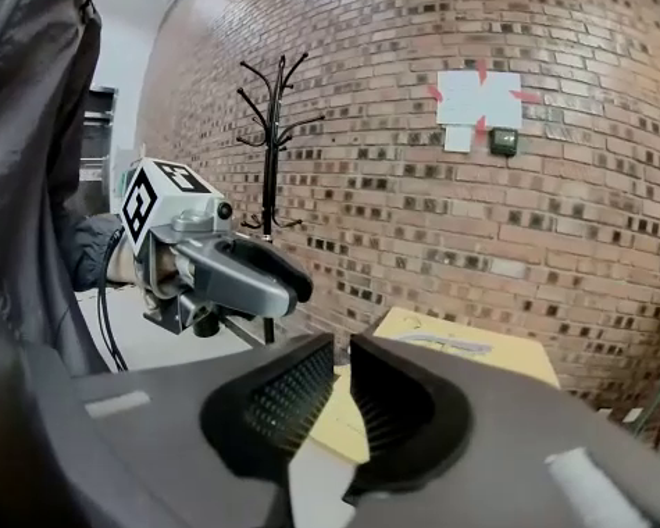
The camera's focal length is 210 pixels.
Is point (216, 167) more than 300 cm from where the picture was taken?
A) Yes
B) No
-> B) No
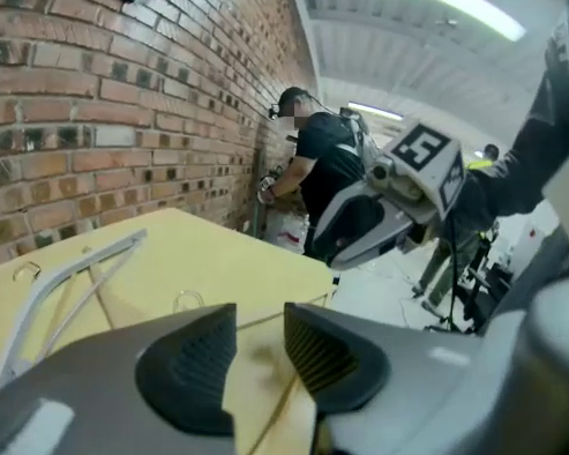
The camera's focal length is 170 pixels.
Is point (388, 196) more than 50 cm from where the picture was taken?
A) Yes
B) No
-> B) No
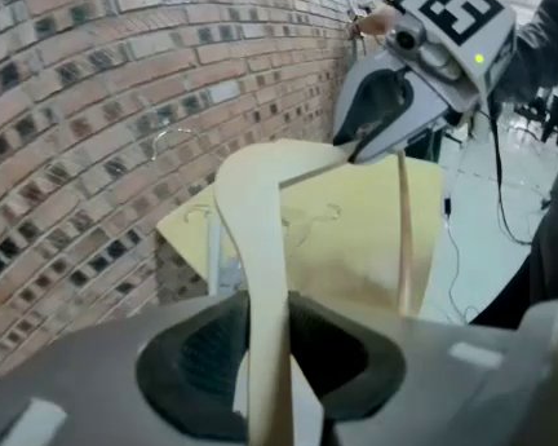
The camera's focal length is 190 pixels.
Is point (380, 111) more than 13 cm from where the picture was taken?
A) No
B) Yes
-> B) Yes
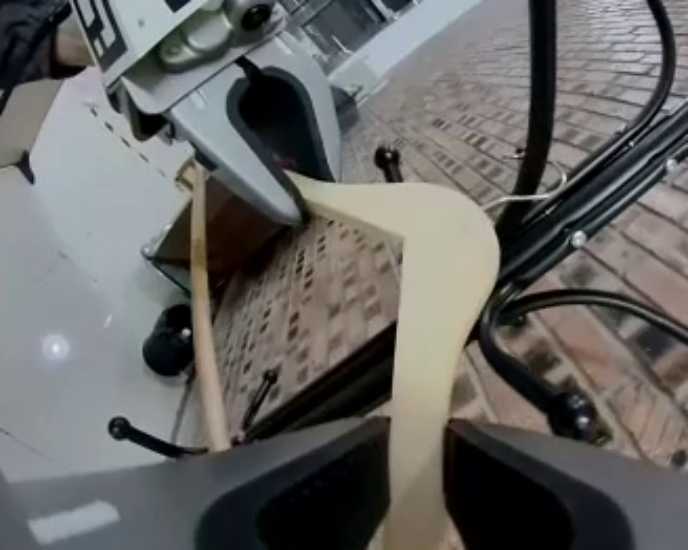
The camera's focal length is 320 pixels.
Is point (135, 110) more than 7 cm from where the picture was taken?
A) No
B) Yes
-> B) Yes
